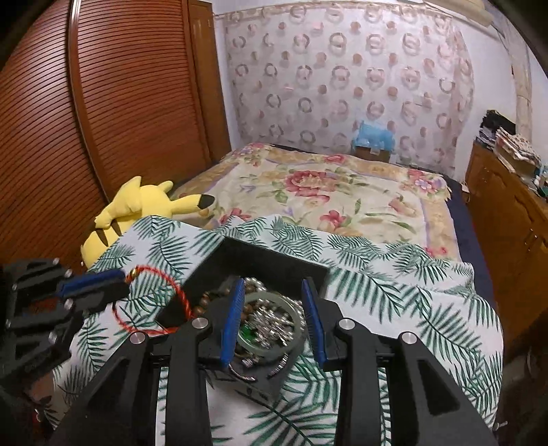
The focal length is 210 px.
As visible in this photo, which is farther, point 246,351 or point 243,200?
point 243,200

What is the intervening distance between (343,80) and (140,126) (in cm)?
157.7

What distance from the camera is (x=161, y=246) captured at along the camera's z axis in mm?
329

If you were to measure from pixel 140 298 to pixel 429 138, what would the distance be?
2.061 metres

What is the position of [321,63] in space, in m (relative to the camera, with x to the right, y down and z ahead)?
(0.416, -1.429, 1.347)

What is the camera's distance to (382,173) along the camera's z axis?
102.7cm

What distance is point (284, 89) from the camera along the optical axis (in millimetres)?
1627

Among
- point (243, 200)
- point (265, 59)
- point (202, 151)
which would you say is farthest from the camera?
point (265, 59)

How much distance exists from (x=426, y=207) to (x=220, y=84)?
212.8 cm

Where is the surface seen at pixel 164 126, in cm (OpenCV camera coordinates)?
(-56.6, -55.1, 89.9)

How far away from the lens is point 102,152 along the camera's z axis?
2.061 ft

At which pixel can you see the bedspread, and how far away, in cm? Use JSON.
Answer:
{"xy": [329, 192], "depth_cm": 93.1}

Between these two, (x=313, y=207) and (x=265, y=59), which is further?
(x=265, y=59)

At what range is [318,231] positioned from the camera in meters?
0.704

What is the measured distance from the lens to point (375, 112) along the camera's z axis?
1449 millimetres

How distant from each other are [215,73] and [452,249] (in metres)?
2.327

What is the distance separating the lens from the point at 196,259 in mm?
298

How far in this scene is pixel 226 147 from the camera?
7.029 ft
